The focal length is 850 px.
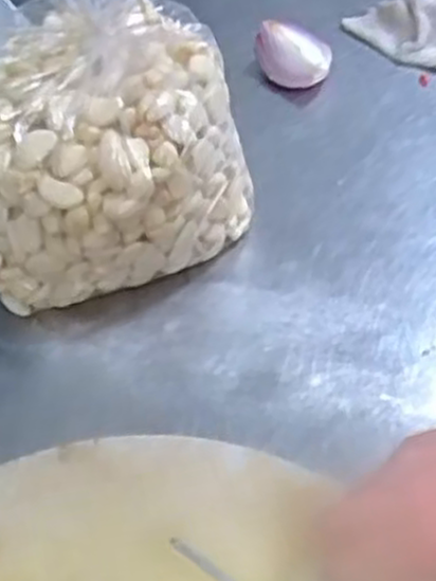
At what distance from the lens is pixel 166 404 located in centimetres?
62.5

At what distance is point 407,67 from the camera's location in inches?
29.53

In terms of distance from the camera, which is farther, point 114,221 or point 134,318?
point 134,318

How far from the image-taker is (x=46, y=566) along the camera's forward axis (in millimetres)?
469

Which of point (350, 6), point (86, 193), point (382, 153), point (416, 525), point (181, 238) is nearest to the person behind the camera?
point (416, 525)

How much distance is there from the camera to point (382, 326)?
620 millimetres

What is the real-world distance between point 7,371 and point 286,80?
34.4 centimetres

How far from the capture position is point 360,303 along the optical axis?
2.073 feet

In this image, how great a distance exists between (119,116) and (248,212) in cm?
14.3

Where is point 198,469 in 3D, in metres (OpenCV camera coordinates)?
(-0.011, 0.104, 0.489)

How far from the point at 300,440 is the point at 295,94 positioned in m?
0.32

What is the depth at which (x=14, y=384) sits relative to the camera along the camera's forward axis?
2.129 feet

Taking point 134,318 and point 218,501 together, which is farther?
point 134,318

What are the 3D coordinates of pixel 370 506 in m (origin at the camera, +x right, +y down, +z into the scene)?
(0.068, 0.096, 0.371)

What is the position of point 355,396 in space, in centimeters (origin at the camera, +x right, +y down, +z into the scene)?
(9.8, 7.6, 59.8)

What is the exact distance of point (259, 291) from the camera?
2.130ft

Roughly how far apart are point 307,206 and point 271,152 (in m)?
0.07

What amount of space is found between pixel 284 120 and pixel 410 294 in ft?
0.69

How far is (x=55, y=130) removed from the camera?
0.57m

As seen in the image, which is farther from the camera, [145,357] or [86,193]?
[145,357]

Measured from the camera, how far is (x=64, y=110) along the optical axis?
22.93 inches

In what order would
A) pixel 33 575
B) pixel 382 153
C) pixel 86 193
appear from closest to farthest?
pixel 33 575 → pixel 86 193 → pixel 382 153

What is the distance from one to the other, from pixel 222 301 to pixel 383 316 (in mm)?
123
